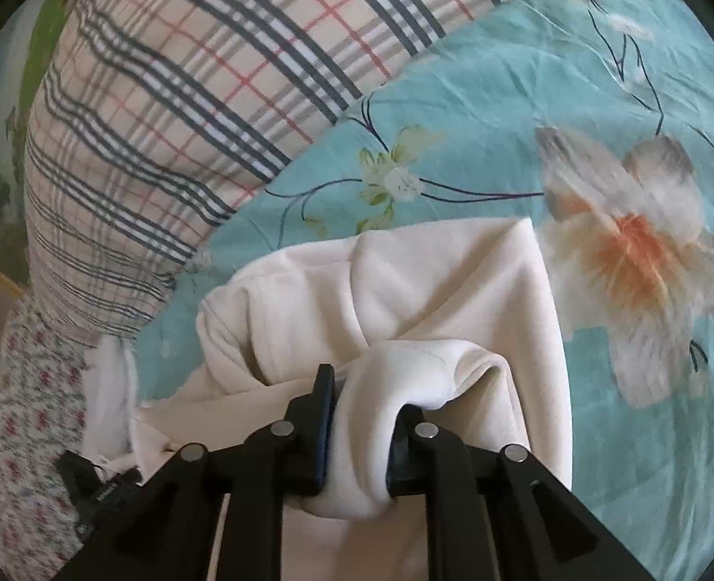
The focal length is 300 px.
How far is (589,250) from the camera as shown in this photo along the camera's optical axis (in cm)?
8.8

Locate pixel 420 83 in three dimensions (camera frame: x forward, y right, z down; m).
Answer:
(0.153, 0.041, -0.133)

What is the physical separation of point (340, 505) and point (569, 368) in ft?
0.30

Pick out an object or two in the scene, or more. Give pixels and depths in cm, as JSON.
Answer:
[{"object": "cream garment", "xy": [404, 293], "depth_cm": 13.6}, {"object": "sheet", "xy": [500, 101], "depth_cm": 12.0}]

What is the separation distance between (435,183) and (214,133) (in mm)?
182

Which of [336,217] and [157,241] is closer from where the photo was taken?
[336,217]

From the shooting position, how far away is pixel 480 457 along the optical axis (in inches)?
2.75

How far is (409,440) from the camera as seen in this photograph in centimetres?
7.7

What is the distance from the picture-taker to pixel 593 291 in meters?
0.08

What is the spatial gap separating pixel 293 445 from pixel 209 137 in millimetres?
237

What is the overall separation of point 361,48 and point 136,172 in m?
0.23

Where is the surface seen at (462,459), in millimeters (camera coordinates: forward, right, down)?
(66, 28, 45)

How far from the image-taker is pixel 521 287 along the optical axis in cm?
9.8

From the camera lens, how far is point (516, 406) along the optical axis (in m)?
0.09

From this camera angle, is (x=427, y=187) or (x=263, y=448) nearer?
(x=263, y=448)

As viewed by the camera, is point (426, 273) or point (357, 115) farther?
point (357, 115)

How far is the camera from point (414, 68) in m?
0.16

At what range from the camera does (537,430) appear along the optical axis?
0.270 ft
